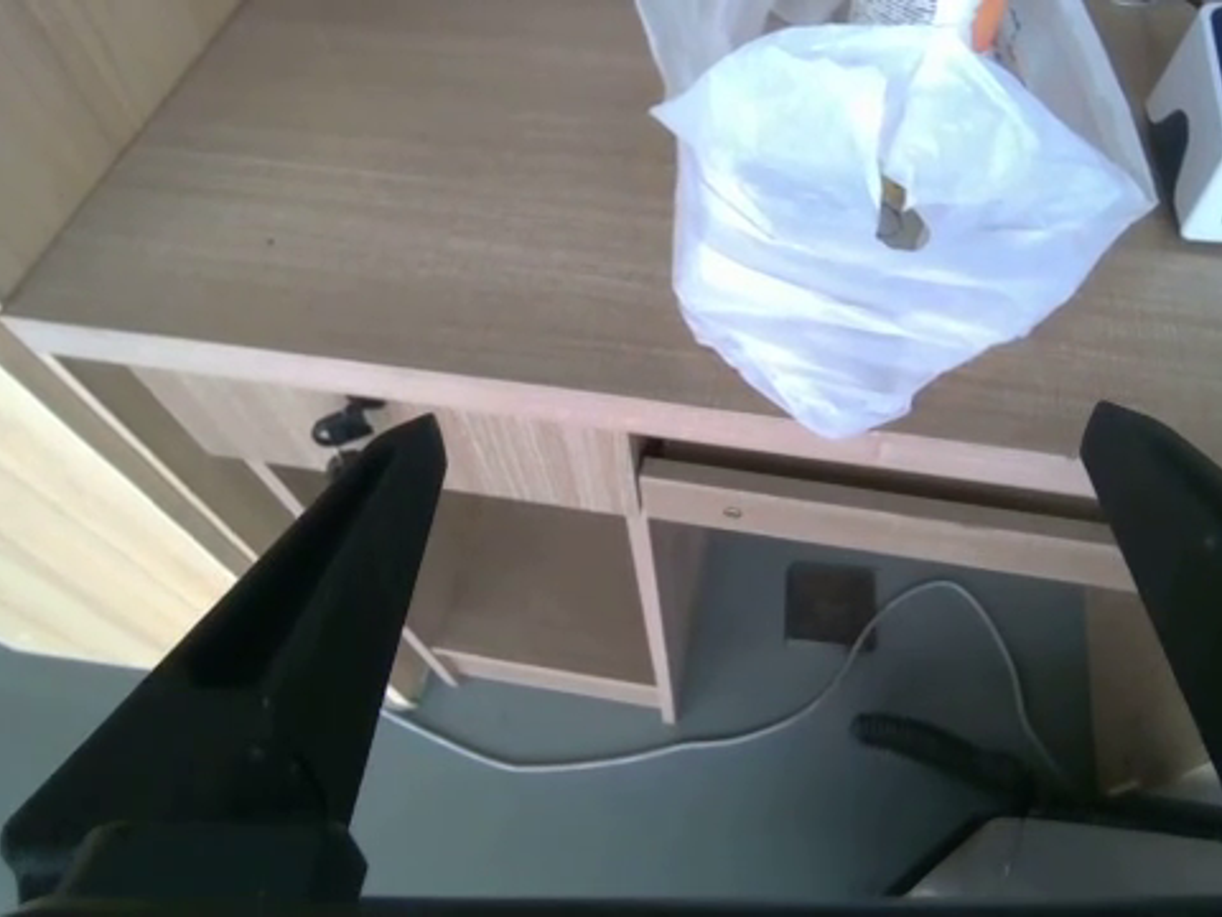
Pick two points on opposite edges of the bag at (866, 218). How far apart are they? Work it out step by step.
Real size ≈ 18.8 cm
Endpoints: (651, 52), (1019, 335)
Apparent size = √((1019 - 651)² + (335 - 52)²) = 464 px
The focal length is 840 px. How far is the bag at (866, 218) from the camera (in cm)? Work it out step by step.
Distance from the camera = focal length · real size / apparent size = 840 · 18.8 / 464 = 34.0 cm
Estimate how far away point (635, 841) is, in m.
0.900
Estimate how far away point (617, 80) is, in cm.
49.5
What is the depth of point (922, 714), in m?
0.962
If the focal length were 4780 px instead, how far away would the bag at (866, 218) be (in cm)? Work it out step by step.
Distance from the camera = focal length · real size / apparent size = 4780 · 18.8 / 464 = 193.7 cm
